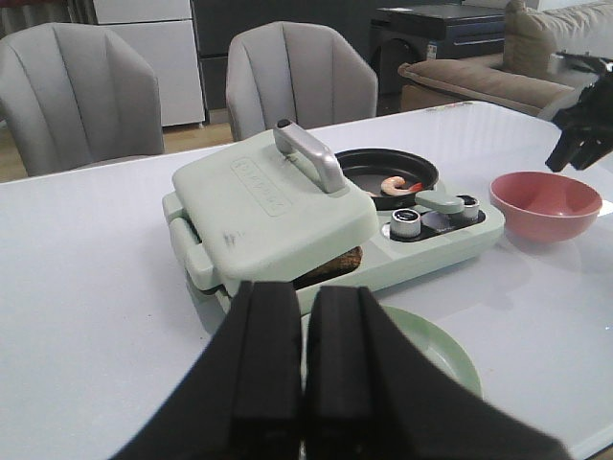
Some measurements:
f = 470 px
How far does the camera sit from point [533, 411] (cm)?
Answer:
Around 39.3 cm
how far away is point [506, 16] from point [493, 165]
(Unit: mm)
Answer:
Around 1323 mm
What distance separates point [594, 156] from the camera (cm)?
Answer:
Around 59.0 cm
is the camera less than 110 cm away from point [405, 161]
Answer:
Yep
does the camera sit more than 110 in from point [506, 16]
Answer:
Nope
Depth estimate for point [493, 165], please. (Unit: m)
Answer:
Around 0.843 m
